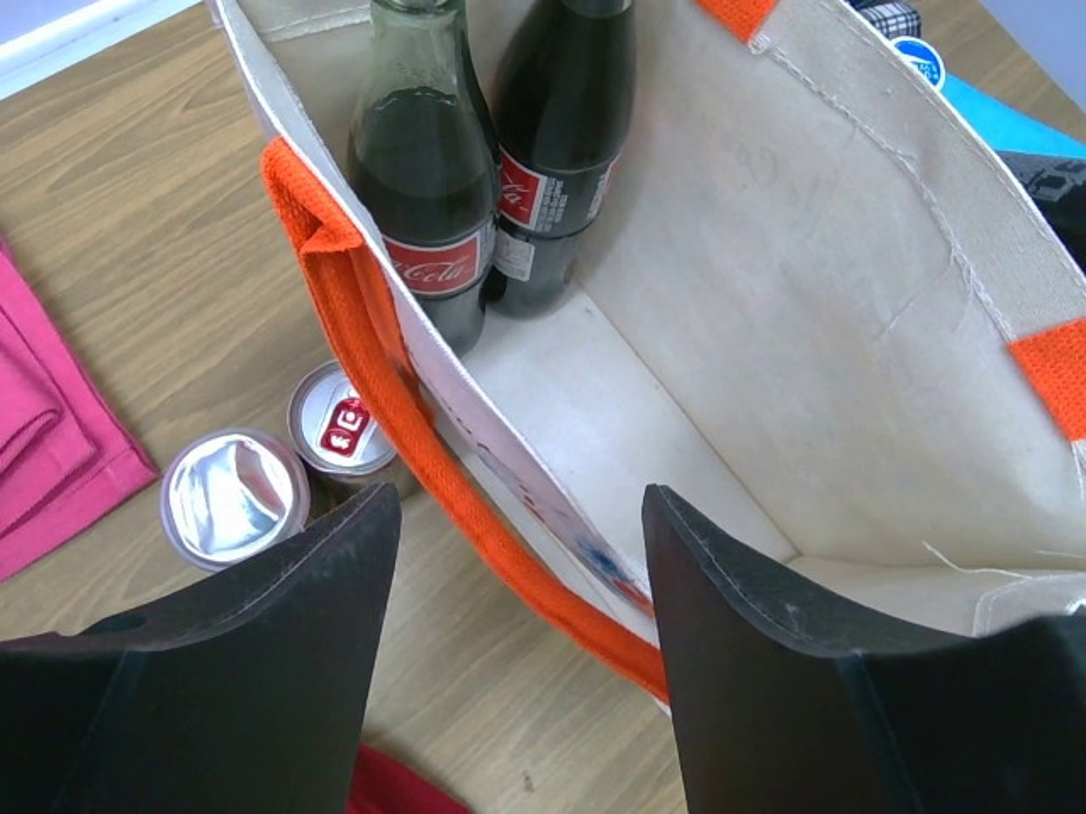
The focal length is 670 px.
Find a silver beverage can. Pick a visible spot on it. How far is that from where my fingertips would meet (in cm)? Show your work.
Where the fingertips would meet: at (519, 499), depth ≈ 14.9 cm
Silver beverage can: at (235, 487), depth ≈ 25.2 cm
Forward = object depth - fingertip depth = 25.2 - 14.9 = 10.3 cm
Right of the fingertips ≈ -11.3 cm
Down from the fingertips ≈ 0.9 cm
Total distance = √(forward² + right² + down²) = √(10.3² + (-11.3)² + 0.9²) = 15.3 cm
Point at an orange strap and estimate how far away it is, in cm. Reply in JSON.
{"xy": [348, 289], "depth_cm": 21.4}
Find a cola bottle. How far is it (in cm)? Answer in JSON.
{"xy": [419, 160], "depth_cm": 22.7}
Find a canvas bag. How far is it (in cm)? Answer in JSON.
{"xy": [817, 331], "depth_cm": 30.7}
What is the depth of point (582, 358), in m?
0.441
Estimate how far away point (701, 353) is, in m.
0.393
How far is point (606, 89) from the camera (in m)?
0.247
